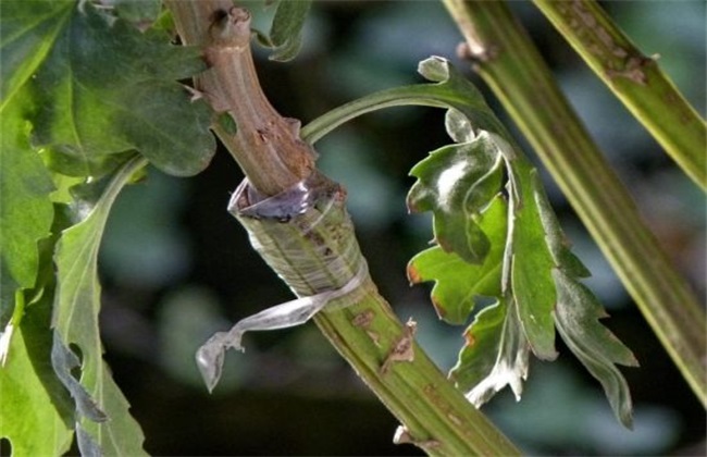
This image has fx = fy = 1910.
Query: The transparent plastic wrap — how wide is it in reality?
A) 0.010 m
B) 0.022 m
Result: B
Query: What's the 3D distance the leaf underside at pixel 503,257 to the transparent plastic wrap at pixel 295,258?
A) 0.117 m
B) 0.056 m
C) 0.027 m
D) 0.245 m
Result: B
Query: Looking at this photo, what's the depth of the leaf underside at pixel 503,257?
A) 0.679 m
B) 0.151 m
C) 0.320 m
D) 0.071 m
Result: C
